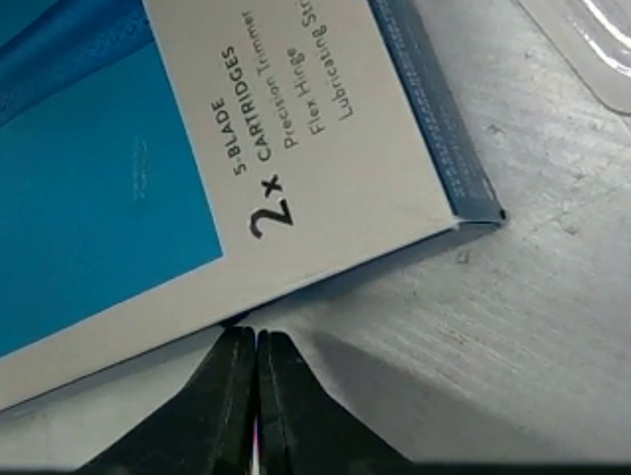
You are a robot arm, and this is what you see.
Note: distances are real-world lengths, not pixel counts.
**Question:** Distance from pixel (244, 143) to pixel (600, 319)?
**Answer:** 2.8 in

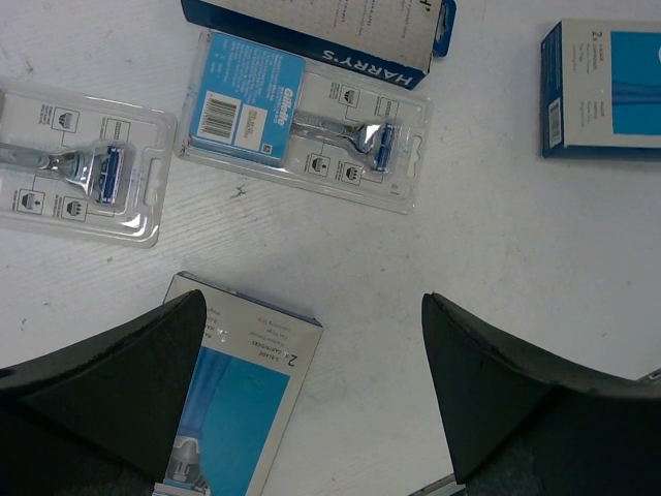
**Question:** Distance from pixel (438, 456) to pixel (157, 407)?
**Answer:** 12.3 in

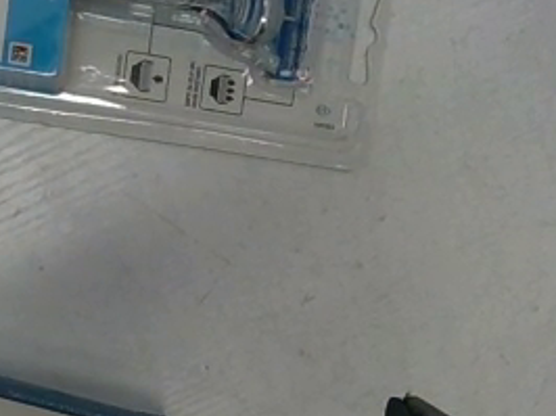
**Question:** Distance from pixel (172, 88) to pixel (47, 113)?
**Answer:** 1.8 in

